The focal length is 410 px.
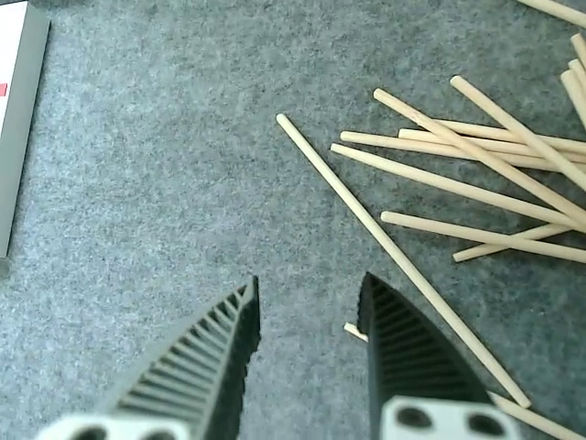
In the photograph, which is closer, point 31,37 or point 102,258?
point 102,258

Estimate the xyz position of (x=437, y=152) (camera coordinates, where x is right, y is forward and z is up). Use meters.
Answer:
(0.077, 0.217, 0.036)

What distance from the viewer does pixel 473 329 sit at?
7.91 inches

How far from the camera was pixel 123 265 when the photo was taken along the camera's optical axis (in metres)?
0.26

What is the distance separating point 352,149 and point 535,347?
13.2cm

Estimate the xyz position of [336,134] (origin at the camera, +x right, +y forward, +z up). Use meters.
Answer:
(0.026, 0.237, 0.050)

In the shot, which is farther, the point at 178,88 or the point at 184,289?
the point at 178,88

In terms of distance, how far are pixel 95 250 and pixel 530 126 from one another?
0.872ft

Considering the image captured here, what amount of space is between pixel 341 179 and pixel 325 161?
1.4 centimetres

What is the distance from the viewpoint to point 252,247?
0.24 m

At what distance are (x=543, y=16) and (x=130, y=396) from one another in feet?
0.84

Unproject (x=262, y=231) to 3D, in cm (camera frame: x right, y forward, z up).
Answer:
(-1.7, 24.1, -0.6)

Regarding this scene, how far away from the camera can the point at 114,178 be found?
0.28 meters

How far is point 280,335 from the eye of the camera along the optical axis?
0.747ft

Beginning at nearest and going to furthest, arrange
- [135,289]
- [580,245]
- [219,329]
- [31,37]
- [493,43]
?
[219,329] < [580,245] < [493,43] < [135,289] < [31,37]

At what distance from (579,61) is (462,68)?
0.175 feet

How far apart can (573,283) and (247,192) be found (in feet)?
0.57

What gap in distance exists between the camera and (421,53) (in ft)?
0.76

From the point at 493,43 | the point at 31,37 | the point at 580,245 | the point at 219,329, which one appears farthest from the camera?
the point at 31,37

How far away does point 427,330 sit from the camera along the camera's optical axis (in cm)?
10.4

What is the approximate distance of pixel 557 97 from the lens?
20.8cm

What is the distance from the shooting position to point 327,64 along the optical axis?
0.25 metres

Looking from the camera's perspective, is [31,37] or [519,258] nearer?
[519,258]
